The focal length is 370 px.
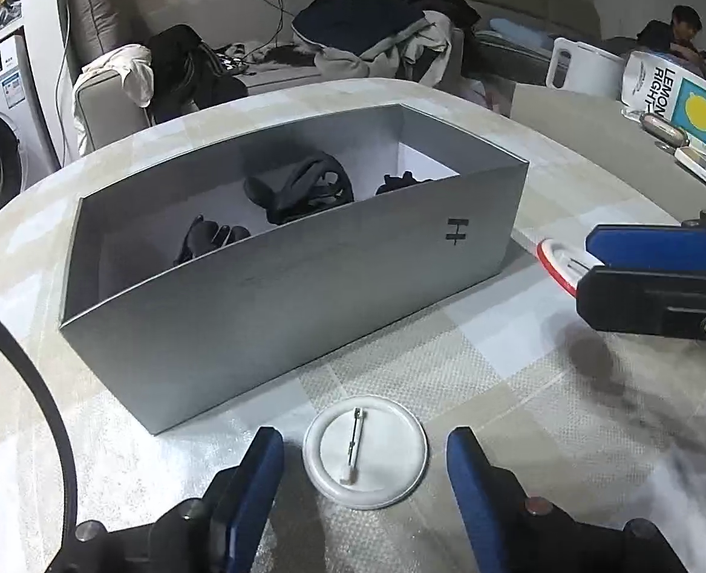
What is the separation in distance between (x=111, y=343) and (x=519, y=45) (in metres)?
2.24

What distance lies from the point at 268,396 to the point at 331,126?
0.475ft

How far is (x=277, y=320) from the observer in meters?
0.12

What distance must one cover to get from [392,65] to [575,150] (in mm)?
984

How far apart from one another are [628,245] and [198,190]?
19.4 cm

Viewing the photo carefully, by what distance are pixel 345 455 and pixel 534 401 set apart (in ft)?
0.25

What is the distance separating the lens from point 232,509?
70mm

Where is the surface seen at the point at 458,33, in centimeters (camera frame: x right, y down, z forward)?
(38.9, -100.7, 116.5)

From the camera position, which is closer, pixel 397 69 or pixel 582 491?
pixel 582 491

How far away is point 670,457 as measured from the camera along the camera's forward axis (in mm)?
103

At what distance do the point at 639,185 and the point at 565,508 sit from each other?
1.143ft

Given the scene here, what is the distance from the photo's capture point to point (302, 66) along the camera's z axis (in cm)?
113.2

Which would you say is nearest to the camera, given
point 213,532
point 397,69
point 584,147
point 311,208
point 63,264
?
point 213,532

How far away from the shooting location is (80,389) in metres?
0.14

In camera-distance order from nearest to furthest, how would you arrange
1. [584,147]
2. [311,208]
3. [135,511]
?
1. [135,511]
2. [311,208]
3. [584,147]

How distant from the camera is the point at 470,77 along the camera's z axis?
1.61 m

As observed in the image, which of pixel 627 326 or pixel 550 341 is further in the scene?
pixel 550 341

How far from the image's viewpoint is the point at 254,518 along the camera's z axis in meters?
0.08

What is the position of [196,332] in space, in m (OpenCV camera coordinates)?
(-0.049, 0.013, 0.108)

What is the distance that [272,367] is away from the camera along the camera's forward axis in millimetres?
136

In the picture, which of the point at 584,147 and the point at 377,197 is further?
the point at 584,147

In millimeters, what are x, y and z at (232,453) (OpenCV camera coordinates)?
(-44, 58, 118)

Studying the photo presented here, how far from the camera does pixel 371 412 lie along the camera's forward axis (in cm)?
12.7
